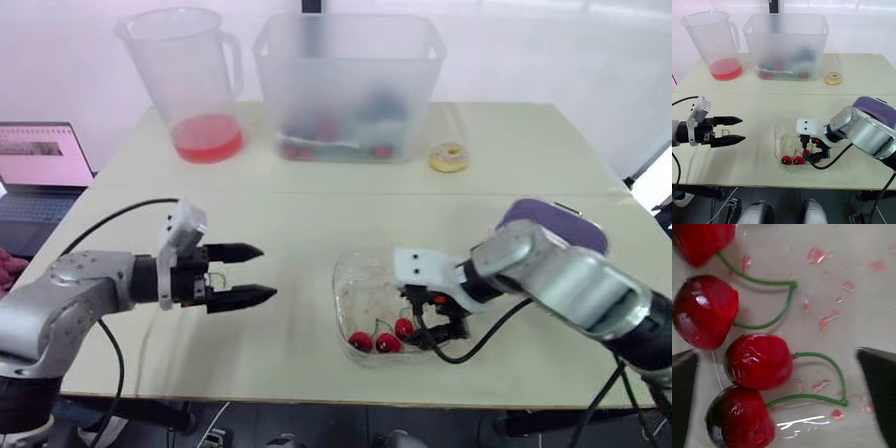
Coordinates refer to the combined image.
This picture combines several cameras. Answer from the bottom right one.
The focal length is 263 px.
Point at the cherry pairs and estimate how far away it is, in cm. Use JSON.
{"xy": [759, 362], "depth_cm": 11.3}
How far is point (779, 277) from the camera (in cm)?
13.4
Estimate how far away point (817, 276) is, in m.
0.133
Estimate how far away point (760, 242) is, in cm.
13.4
